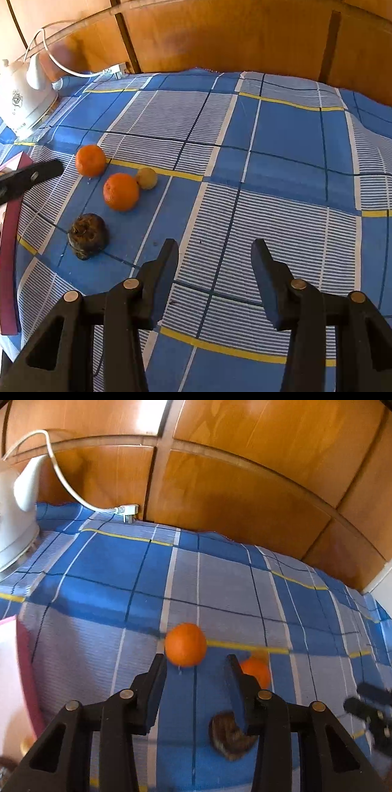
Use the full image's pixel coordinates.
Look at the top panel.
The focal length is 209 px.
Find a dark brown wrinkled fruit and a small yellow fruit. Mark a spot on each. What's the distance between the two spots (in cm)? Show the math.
Dark brown wrinkled fruit: pixel (88, 235), depth ≈ 17.3 cm
Small yellow fruit: pixel (146, 178), depth ≈ 21.0 cm
Difference across the image ≈ 7.7 cm
Depth difference = 21.0 − 17.3 = 3.7 cm
Total distance = √(difference across the image² + depth difference²) = √(7.7² + 3.7²) = 8.5 cm
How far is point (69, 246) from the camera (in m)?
0.19
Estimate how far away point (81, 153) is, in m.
0.21
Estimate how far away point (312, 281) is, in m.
0.16
